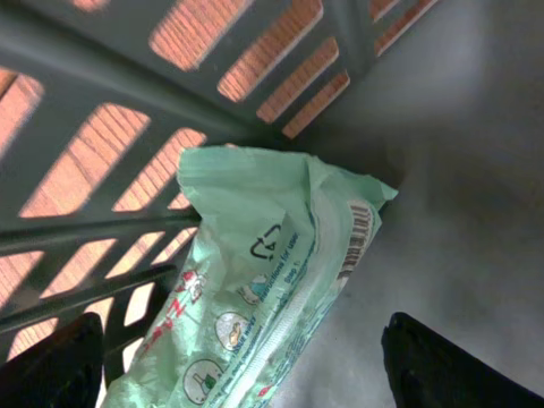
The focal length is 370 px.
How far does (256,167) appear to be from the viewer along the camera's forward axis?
96mm

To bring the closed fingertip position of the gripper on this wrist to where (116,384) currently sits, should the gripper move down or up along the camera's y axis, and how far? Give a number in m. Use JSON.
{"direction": "down", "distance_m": 0.024}

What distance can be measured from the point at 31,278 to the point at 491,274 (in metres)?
0.141

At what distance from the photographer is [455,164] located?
0.434ft

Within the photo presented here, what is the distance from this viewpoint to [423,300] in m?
0.139

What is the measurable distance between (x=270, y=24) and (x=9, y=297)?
79 millimetres

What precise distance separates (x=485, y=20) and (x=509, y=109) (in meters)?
0.029

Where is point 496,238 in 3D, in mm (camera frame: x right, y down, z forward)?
(76, 12, 132)

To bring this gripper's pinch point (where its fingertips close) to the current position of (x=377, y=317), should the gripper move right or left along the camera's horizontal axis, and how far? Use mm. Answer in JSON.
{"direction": "right", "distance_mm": 49}

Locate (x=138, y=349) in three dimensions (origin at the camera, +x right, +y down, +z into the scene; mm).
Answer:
(-45, 50, 121)

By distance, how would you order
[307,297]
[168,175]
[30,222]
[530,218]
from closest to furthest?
[30,222]
[168,175]
[307,297]
[530,218]

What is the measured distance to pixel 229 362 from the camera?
10.7 cm

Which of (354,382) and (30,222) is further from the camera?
(354,382)

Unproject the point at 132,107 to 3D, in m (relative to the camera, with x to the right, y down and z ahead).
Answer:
(-0.023, -0.016, 0.058)

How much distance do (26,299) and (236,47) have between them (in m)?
0.074

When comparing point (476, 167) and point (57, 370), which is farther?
point (476, 167)

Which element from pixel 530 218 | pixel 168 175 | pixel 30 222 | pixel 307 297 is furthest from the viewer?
pixel 530 218

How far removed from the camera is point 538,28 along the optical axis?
12.2cm

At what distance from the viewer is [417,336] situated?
82 millimetres

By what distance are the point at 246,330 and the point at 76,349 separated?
44 mm

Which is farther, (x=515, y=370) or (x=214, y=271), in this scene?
(x=515, y=370)

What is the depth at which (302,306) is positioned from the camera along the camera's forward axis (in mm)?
107

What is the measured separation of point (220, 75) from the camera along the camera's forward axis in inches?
2.70

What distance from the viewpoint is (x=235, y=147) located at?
0.093 m

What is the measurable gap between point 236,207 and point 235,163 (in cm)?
1.1

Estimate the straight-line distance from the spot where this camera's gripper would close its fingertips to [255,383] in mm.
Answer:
30

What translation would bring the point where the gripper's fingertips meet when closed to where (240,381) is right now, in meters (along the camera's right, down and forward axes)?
(0.000, 0.019, 0.015)
